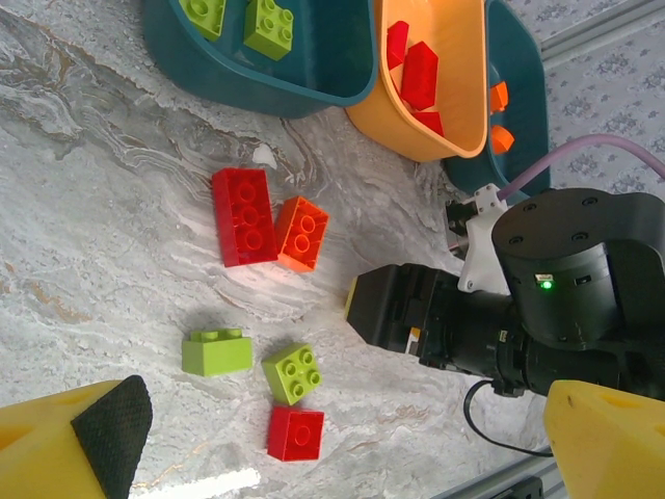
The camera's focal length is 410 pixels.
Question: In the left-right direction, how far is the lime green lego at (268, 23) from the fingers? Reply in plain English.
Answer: From here, 5.6 centimetres left.

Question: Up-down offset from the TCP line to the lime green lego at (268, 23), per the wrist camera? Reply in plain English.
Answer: Approximately 9.4 centimetres up.

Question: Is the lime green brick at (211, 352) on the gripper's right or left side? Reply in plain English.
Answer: Left, judging by the image.

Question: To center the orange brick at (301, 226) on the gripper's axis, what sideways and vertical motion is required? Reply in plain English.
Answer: The in-plane displacement from the gripper axis to the orange brick at (301, 226) amounts to 3.0 centimetres left and 4.1 centimetres down.

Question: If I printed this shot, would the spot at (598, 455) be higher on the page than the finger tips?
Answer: No.

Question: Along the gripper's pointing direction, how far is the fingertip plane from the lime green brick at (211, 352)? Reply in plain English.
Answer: The lime green brick at (211, 352) is 11.5 centimetres ahead.

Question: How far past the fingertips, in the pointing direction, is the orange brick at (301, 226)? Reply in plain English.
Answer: Roughly 20.8 centimetres ahead of the tips.

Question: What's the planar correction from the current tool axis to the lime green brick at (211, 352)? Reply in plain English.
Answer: Aligning the claw with the lime green brick at (211, 352) in the end effector's frame takes 7.5 centimetres left and 8.2 centimetres down.

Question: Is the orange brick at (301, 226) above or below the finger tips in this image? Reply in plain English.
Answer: The orange brick at (301, 226) appears above the finger tips in the image.

